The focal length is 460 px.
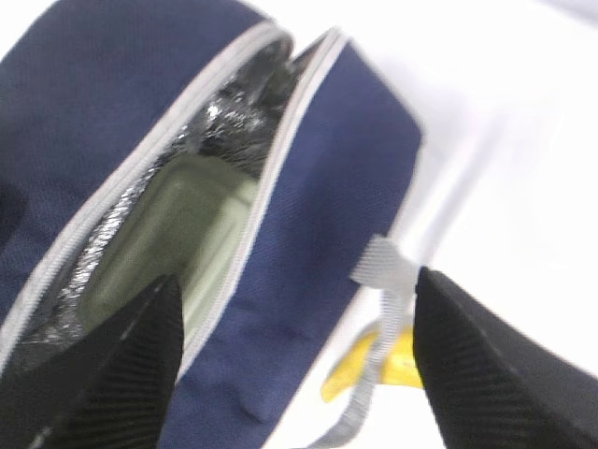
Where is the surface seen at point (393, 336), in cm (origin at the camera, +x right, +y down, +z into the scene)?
(6.1, 8.5, 30.3)

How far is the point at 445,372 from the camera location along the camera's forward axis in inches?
3.91

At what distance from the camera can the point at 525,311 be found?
294mm

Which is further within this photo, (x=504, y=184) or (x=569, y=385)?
(x=504, y=184)

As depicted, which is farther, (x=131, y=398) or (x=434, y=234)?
(x=434, y=234)

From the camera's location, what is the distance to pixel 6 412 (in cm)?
6.4

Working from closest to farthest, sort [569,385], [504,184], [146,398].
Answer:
[569,385]
[146,398]
[504,184]

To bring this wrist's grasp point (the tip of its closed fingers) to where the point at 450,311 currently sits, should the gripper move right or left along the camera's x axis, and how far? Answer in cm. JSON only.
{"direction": "right", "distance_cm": 3.2}

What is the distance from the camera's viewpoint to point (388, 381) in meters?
0.308

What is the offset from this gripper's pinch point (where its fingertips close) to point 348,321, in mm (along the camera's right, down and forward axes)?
(34, 55, 204)

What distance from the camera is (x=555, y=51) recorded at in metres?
0.311

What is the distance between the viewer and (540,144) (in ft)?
1.000

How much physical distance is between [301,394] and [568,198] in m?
0.222

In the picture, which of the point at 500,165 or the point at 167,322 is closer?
the point at 167,322

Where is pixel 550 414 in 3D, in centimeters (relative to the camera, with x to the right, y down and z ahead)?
(3.3, 2.8, 6.2)

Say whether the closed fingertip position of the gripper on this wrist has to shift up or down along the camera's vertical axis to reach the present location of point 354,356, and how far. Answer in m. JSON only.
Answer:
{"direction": "down", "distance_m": 0.078}

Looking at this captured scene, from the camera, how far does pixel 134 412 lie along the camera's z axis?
3.47 inches

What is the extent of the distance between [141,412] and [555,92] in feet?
1.039

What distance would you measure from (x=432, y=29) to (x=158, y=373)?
318 mm

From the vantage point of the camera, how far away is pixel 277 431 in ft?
1.078

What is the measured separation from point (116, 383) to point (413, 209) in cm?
27.2

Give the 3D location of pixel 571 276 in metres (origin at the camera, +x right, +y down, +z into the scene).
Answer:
(0.169, 0.043, 0.289)

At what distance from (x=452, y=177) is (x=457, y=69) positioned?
0.078m

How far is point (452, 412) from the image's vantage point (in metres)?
0.096

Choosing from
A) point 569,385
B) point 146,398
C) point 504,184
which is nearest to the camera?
point 569,385

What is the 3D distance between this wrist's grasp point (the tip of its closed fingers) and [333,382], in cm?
22.2
